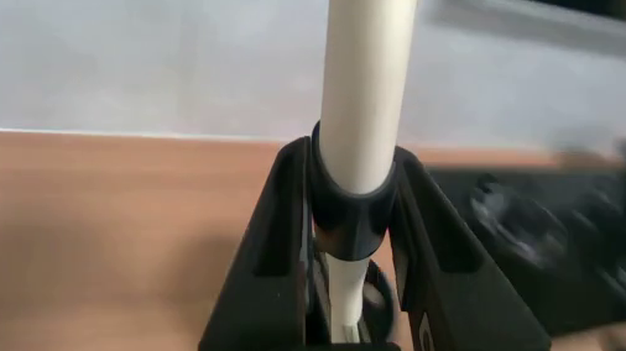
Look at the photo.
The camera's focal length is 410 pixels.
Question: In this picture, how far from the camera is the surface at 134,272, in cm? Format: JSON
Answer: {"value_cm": 55.2}

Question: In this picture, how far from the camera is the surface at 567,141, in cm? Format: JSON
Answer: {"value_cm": 111.6}

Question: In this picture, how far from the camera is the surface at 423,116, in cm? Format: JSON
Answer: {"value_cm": 92.2}

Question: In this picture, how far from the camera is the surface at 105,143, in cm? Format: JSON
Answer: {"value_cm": 72.9}

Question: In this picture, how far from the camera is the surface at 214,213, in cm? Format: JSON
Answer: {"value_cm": 67.4}

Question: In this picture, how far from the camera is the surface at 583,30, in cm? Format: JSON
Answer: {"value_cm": 84.7}

